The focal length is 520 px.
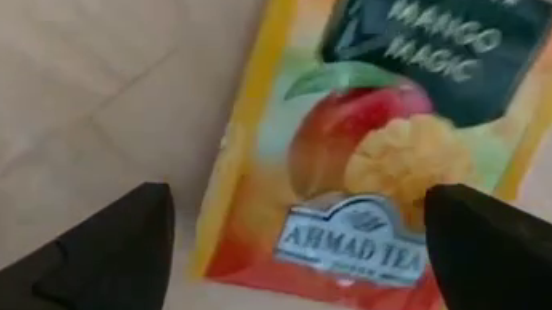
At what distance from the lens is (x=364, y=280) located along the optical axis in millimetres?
111

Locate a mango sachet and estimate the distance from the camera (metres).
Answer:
[399,158], 0.103 metres

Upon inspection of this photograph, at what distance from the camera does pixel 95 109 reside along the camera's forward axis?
90 millimetres

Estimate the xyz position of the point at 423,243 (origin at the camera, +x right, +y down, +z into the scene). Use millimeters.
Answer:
(30, 18, 111)

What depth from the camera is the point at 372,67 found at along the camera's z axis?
94 millimetres

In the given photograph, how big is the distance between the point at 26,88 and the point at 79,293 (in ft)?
0.139

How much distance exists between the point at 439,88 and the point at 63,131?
7.0cm

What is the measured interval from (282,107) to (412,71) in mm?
25

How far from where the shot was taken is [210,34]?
0.289ft

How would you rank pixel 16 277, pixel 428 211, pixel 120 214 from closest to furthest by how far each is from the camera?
1. pixel 16 277
2. pixel 120 214
3. pixel 428 211

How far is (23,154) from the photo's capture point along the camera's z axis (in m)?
0.091

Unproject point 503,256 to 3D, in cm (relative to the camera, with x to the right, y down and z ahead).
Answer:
(3.4, 1.5, 8.1)

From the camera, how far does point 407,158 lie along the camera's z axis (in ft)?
0.338

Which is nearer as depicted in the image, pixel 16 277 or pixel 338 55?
pixel 16 277

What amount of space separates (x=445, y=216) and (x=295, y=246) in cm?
2.9

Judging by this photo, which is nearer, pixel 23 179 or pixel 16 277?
pixel 16 277

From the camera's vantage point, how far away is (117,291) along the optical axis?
73 millimetres

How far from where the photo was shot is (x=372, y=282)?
0.112m
